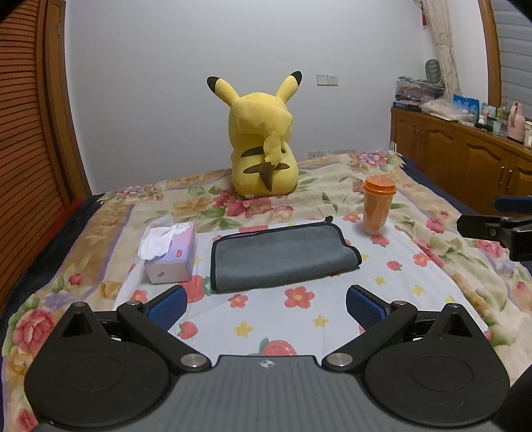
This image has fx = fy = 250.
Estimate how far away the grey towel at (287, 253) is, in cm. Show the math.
True size ≈ 30.2 cm
Opposite edges: (210, 268), (347, 243)
Apparent size = √((347 - 210)² + (268 - 243)²) = 139 px
Distance from the camera = focal length · true size / apparent size = 250 · 30.2 / 139 = 54.3 cm
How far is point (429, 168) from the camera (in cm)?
146.0
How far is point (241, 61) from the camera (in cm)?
140.5
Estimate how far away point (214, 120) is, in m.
1.593
